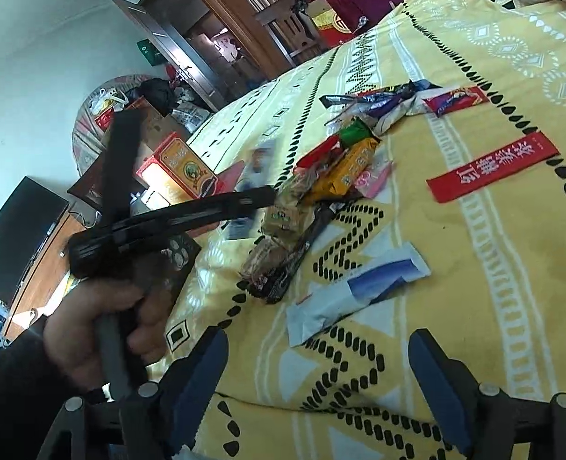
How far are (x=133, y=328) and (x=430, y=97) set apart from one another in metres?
0.399

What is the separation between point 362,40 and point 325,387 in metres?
1.072

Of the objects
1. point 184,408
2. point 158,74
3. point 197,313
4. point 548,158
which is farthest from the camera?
point 158,74

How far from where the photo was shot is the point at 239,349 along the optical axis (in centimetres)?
21.7

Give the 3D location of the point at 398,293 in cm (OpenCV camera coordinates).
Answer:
(7.4, 4.0, 17.0)

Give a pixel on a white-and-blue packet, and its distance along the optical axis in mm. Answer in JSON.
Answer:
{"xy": [357, 291], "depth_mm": 183}

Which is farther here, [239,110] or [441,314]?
[239,110]

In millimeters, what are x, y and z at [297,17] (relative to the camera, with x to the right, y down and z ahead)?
(49, -1471, 1585)

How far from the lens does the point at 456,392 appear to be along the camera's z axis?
60mm

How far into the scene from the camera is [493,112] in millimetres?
236

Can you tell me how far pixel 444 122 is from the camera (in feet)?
0.920

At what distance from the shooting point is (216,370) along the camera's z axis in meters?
0.095

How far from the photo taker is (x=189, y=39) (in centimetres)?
260.3

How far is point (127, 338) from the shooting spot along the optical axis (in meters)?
0.177

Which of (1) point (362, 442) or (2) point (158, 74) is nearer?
(1) point (362, 442)

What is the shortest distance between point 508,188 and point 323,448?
0.753 ft

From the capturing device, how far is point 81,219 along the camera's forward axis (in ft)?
4.870

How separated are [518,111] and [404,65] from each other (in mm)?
324
